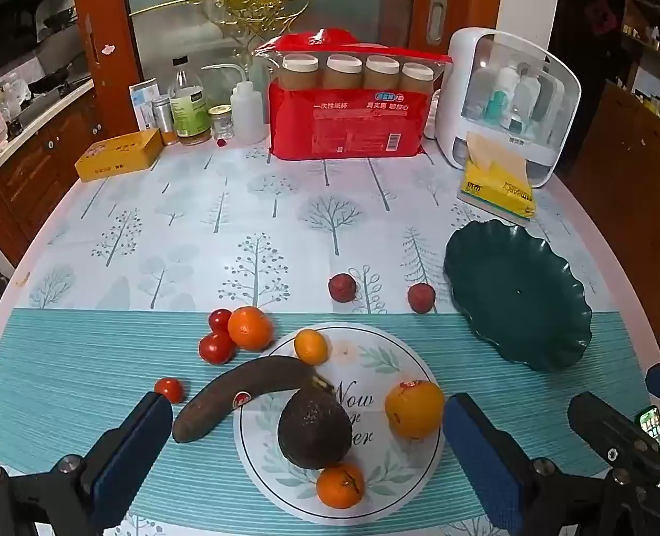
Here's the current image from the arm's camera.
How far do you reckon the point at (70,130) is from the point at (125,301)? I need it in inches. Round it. 63 in
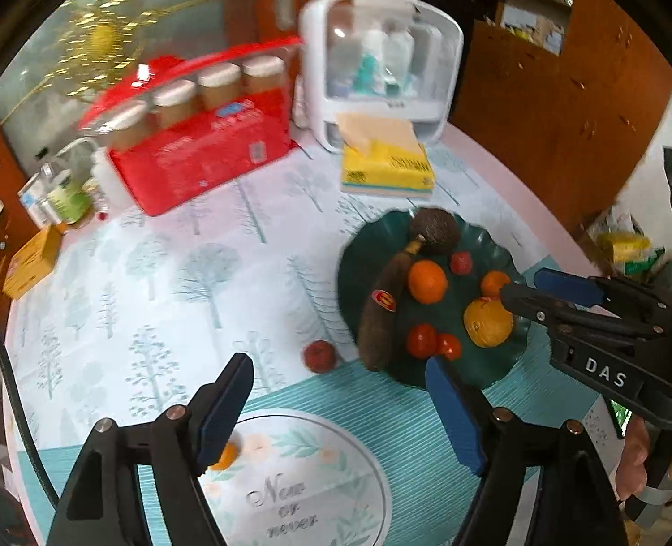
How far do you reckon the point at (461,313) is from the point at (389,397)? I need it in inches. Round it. 5 in
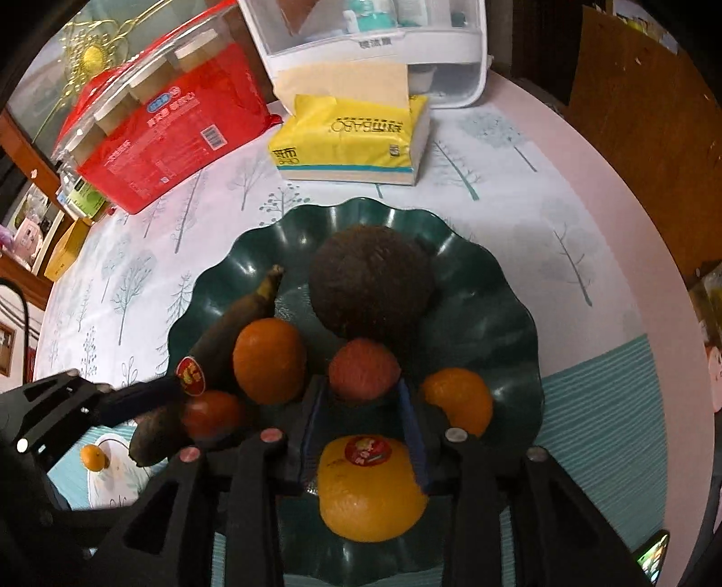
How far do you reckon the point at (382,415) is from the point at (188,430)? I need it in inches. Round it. 4 in
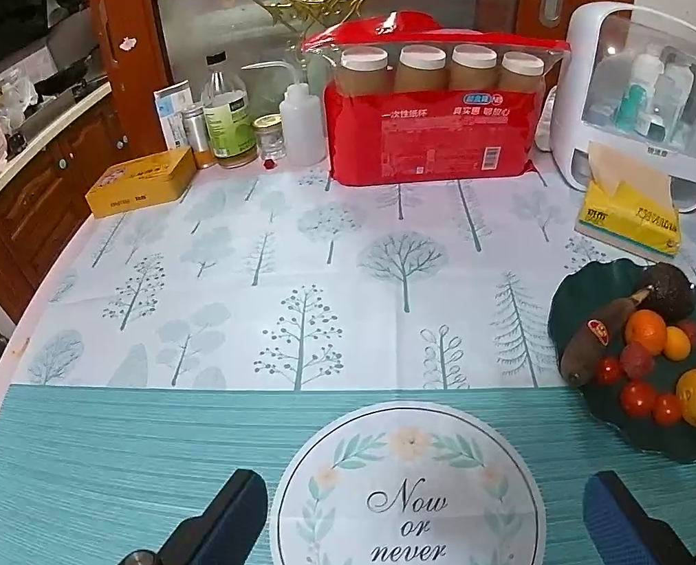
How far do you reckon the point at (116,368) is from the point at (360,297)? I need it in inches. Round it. 11 in
